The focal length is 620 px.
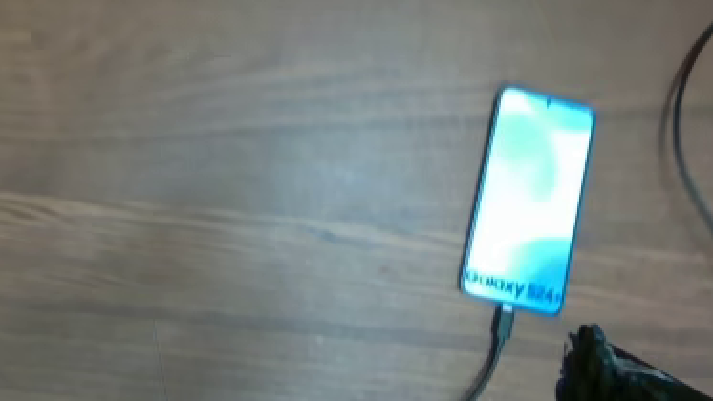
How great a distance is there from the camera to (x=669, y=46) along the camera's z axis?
0.517 m

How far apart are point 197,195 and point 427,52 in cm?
20.6

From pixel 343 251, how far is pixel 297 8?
0.187m

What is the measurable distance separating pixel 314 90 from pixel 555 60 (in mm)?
191

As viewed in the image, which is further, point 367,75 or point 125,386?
point 367,75

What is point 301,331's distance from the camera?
45.0 cm

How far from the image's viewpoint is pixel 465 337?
1.543 feet

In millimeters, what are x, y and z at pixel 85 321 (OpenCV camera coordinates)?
(-191, 86, 423)

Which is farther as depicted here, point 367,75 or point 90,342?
point 367,75

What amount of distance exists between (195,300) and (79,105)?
0.546 ft

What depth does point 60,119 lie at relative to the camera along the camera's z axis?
16.91 inches

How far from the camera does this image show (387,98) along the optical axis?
47.4 centimetres

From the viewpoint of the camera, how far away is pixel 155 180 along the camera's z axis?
1.440 ft

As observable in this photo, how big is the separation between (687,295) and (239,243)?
336 millimetres

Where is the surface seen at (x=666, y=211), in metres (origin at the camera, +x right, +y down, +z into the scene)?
(0.233, 0.007, 0.505)

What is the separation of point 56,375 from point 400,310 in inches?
9.69

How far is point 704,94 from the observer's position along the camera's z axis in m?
0.519

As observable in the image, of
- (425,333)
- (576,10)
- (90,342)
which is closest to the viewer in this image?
(90,342)

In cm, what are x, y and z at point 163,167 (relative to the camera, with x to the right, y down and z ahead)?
(-14.1, -2.4, 44.0)

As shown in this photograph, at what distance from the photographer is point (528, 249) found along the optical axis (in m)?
0.475

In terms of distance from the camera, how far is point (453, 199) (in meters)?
0.477

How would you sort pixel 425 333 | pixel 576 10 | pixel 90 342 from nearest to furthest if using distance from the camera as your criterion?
pixel 90 342, pixel 425 333, pixel 576 10

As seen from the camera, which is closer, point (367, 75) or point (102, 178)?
point (102, 178)
